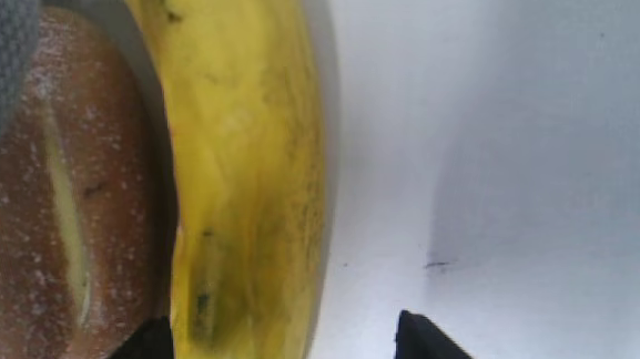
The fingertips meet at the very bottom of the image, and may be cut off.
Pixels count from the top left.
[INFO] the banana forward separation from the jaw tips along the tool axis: 2 centimeters.
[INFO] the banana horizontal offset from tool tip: 1 centimeter left.
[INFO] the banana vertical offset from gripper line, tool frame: 6 centimeters up.
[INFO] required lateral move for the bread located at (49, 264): Left.
